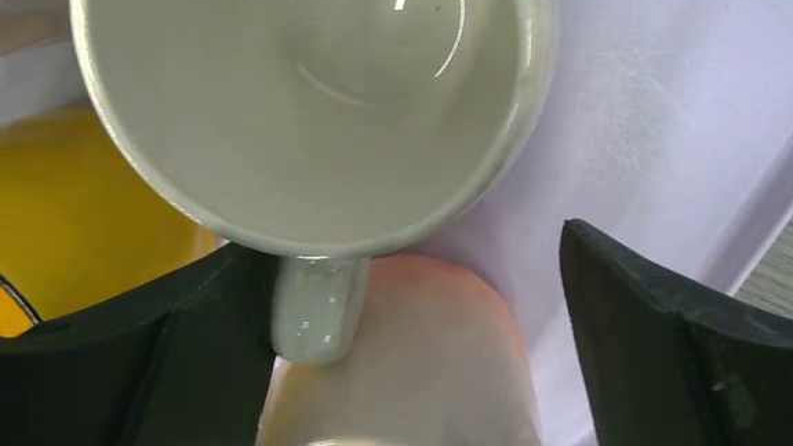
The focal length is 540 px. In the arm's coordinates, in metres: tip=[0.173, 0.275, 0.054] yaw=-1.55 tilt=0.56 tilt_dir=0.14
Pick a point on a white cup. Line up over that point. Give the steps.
White cup: pixel (428, 408)
Spot straight below the gripper: (435, 181)
Offset right in the image: about 0.003 m
Offset up in the image: about -0.025 m
Image right, in the arm's axes = (cos(yaw), sin(yaw)) = (cos(-1.55), sin(-1.55)) = (0.021, -1.000)
Image up, in the arm's axes = (-sin(yaw), cos(yaw)) = (1.000, 0.021)
Move = offset right * image right + offset up * image up = 0.003 * (0.021, -1.000) + (-0.025) * (1.000, 0.021) = (-0.025, -0.004) m
Goal = tip + move = (0.173, 0.275) + (-0.025, -0.004) = (0.148, 0.271) m
Distance to move = sqrt((-0.025)^2 + (-0.004)^2) = 0.025 m
Lined up before the move (within 0.02 m)? 0.025 >= 0.02, so no
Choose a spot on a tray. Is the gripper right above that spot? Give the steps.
Tray: pixel (719, 76)
Spot straight below the gripper: (435, 181)
Offset right in the image: about 0.089 m
Offset up in the image: about 0.037 m
Image right, in the arm's axes = (cos(yaw), sin(yaw)) = (cos(-1.55), sin(-1.55)) = (0.021, -1.000)
Image up, in the arm's axes = (-sin(yaw), cos(yaw)) = (1.000, 0.021)
Move = offset right * image right + offset up * image up = 0.089 * (0.021, -1.000) + 0.037 * (1.000, 0.021) = (0.039, -0.088) m
Goal = tip + move = (0.173, 0.275) + (0.039, -0.088) = (0.212, 0.187) m
Distance to move = sqrt(0.039^2 + (-0.088)^2) = 0.096 m
Lined up (within 0.02 m)? 0.096 >= 0.02, so no
